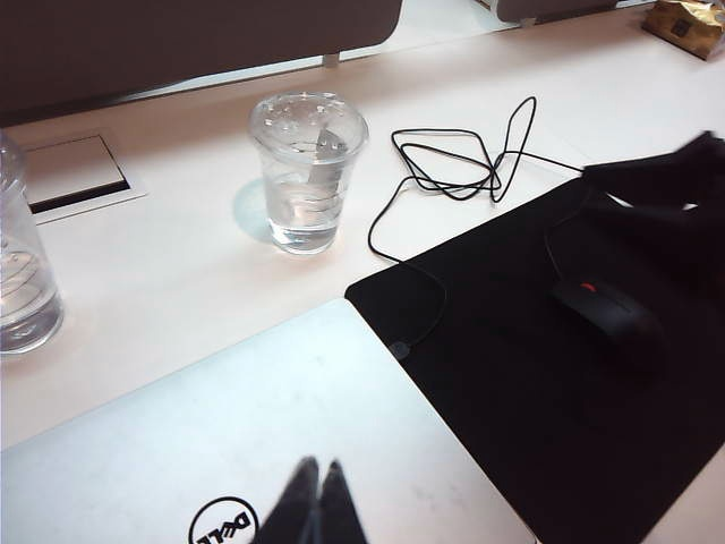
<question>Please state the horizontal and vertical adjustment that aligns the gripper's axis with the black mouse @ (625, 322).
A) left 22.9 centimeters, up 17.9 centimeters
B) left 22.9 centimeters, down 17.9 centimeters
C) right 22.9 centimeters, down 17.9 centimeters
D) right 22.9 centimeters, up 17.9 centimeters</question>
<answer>C</answer>
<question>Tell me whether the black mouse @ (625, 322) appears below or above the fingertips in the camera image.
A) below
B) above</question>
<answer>B</answer>
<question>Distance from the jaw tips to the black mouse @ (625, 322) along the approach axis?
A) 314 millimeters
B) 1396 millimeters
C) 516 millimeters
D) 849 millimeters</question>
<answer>A</answer>
